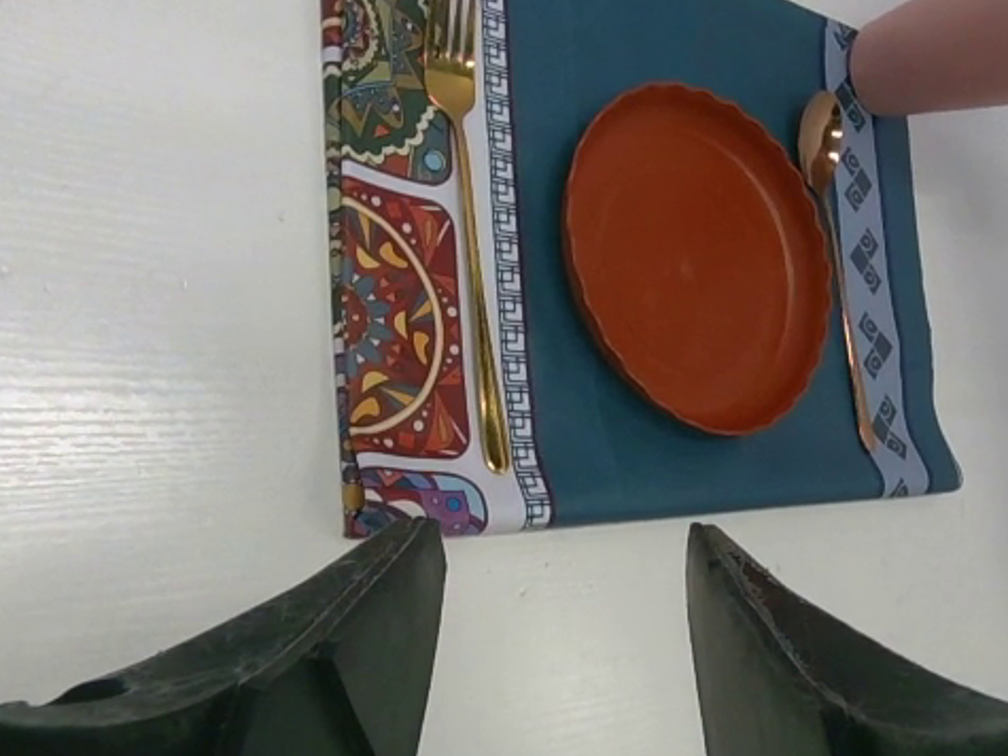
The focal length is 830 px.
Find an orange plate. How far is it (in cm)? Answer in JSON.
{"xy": [697, 260], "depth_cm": 42.5}
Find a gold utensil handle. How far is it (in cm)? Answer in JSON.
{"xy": [489, 391], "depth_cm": 34.3}
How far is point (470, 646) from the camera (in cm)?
33.5
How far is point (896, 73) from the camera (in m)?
0.49
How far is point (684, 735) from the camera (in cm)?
39.4
